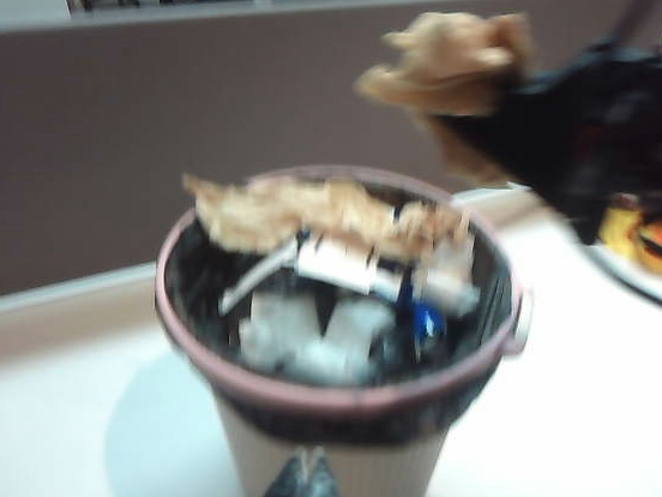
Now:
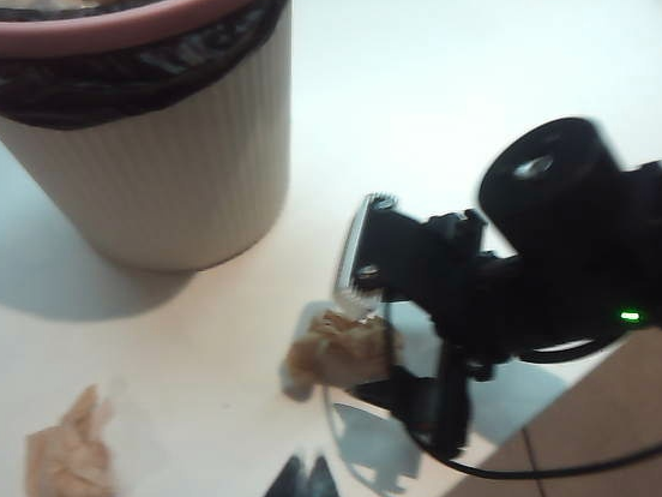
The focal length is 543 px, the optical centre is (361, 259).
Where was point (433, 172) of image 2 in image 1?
[573, 487]
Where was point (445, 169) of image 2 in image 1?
[586, 486]
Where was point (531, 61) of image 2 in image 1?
out of view
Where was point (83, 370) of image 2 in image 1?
out of view
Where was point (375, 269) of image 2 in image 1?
out of view
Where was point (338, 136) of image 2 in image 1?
[480, 431]
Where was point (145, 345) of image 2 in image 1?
out of view
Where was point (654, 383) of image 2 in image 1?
out of view
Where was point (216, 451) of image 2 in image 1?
out of view
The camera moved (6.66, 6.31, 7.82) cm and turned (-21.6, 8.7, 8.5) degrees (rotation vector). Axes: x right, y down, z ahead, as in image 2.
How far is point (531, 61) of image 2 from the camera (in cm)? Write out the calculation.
In image 1: out of view, so can't triangulate
Depth ≈ 61.3 cm
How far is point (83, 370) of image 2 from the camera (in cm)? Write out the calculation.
In image 1: out of view, so can't triangulate
Depth ≈ 41.1 cm
